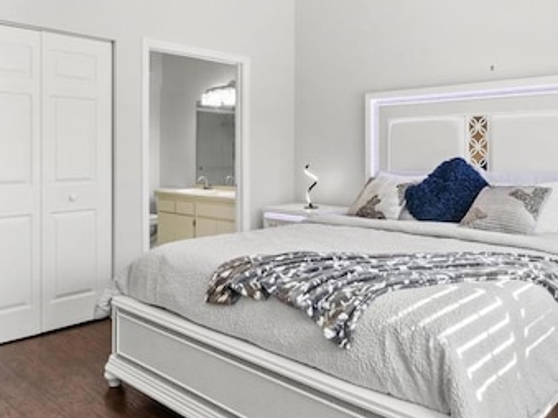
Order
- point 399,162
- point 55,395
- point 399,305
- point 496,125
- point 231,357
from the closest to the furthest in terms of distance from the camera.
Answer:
point 399,305 < point 231,357 < point 55,395 < point 496,125 < point 399,162

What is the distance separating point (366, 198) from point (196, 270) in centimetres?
165

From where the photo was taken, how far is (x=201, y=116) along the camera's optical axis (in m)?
6.43

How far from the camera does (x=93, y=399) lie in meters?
2.88

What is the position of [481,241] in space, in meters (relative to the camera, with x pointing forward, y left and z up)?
(2.71, -1.05, -0.17)

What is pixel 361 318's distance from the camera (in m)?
1.76

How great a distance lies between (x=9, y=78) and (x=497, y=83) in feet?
10.4

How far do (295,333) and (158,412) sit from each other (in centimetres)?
108

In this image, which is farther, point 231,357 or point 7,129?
point 7,129

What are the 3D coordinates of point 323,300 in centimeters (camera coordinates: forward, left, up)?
(189, -16, -31)

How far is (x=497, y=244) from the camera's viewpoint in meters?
2.63

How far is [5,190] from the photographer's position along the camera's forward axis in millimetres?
3727

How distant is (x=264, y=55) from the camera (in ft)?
16.0

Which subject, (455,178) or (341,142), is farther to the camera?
(341,142)

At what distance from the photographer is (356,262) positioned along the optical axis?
7.38 feet

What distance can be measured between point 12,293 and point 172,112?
3.15 m

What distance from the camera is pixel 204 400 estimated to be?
93.6 inches

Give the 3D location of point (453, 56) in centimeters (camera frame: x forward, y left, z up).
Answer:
(388, -132, 115)

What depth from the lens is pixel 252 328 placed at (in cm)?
211

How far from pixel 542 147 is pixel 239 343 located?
240cm

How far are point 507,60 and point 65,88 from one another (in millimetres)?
3016

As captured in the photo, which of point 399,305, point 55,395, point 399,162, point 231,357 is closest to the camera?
point 399,305
